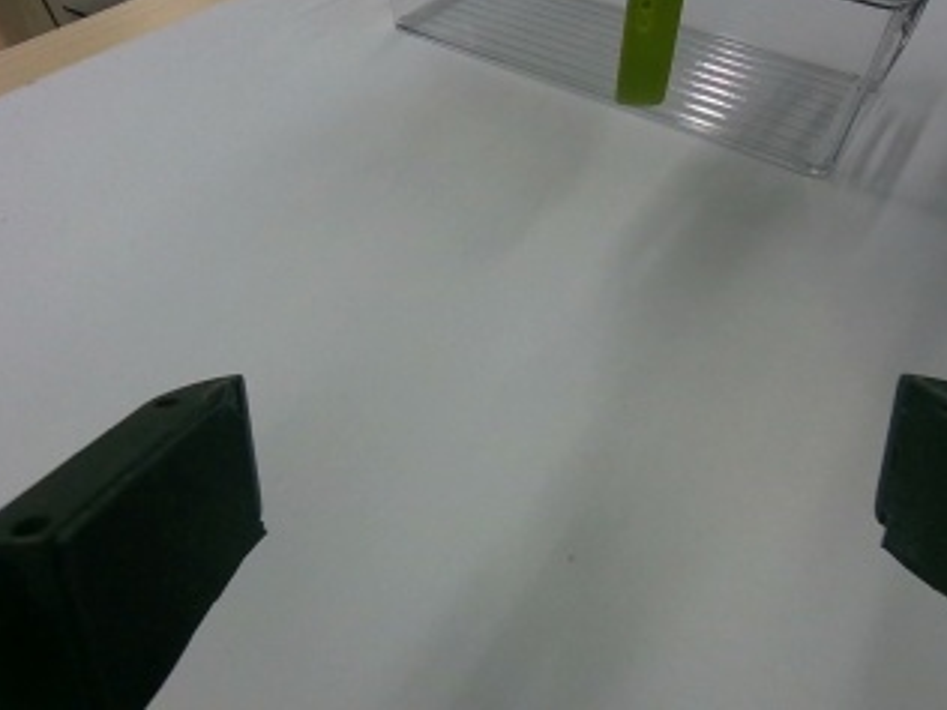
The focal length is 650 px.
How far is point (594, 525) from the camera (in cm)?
18.8
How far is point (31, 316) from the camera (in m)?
0.23
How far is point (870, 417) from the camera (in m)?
0.21
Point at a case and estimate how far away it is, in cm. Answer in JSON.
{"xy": [648, 49], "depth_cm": 17.5}
